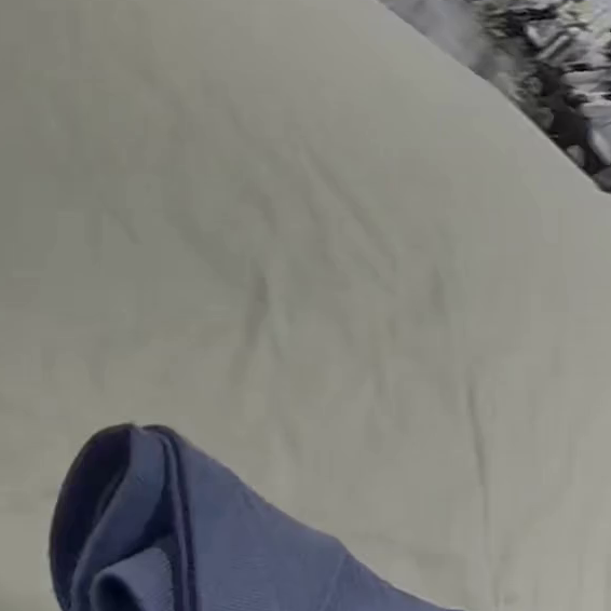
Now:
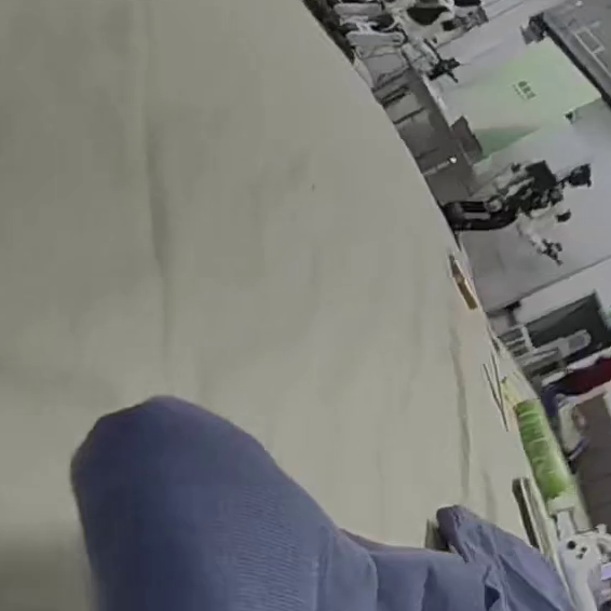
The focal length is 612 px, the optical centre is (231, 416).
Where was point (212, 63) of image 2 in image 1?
[492, 296]
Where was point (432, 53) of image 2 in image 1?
out of view
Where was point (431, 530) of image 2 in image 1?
out of view
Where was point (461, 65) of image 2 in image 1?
out of view
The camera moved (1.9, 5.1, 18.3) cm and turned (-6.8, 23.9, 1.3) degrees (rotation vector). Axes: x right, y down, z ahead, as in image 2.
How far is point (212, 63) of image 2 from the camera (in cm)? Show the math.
In image 1: (492, 296)
Lens distortion: too large to triangulate
Depth ≈ 33.8 cm
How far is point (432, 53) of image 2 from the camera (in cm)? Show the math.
In image 1: out of view, so can't triangulate
Depth ≈ 441.2 cm
